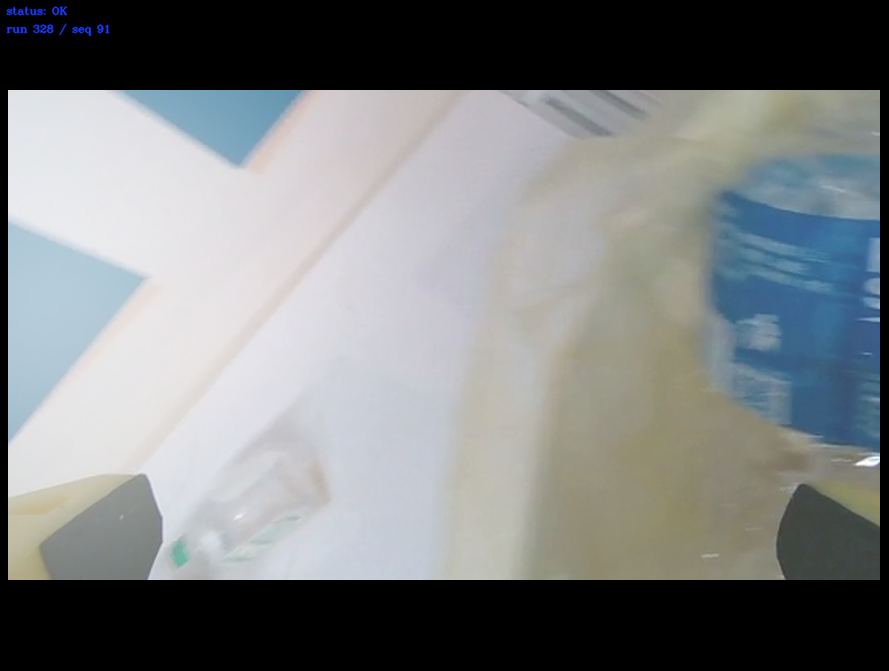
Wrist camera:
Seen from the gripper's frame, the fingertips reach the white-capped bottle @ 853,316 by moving 6.9 centimetres to the right, 1.5 centimetres up and 3.1 centimetres forward.
